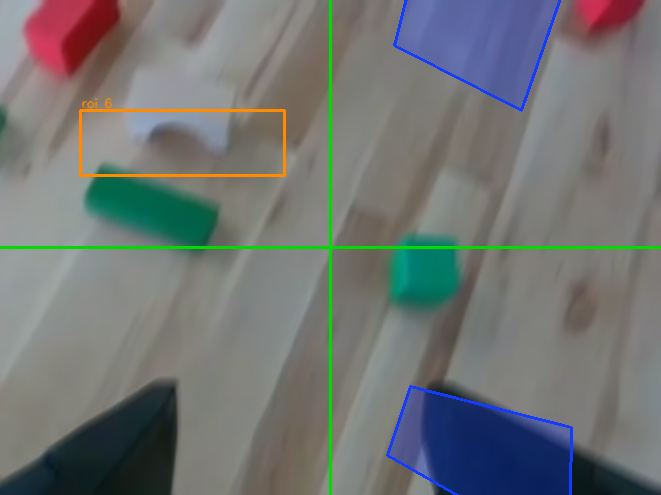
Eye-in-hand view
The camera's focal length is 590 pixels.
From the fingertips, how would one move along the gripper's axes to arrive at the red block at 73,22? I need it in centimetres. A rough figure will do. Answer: 12cm left, 10cm up, 30cm forward
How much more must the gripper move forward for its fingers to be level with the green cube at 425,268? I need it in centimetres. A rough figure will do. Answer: 22cm
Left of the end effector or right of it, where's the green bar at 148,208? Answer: left
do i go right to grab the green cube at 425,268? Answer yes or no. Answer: yes
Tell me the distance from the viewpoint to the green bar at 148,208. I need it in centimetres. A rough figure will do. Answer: 34cm
